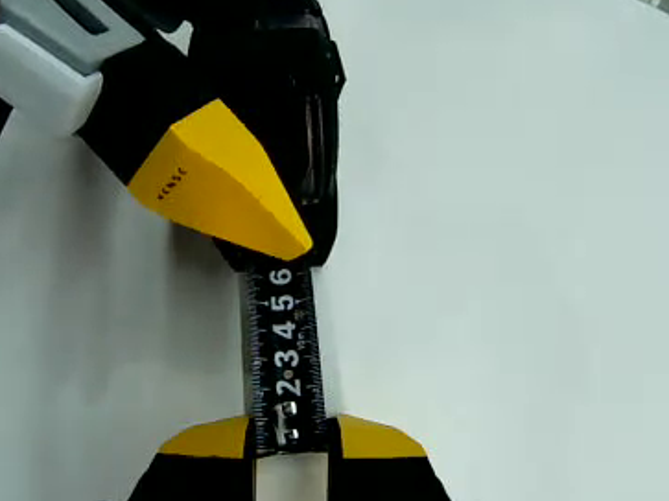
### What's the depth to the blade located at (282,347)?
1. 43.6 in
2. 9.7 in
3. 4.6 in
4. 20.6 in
3

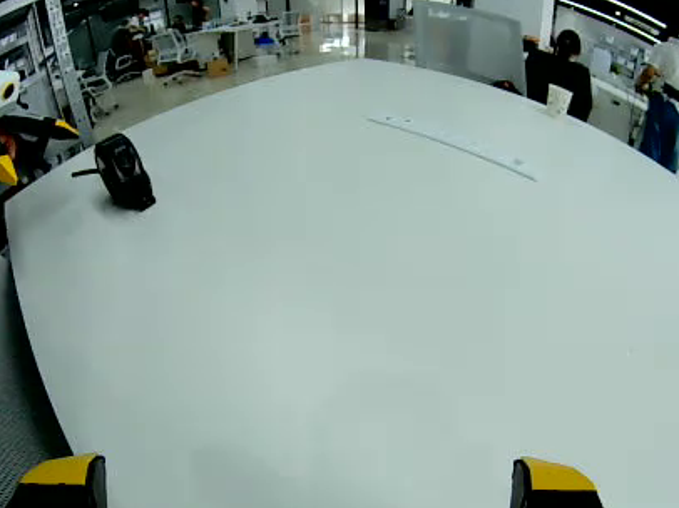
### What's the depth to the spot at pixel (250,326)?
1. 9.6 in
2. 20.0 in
1

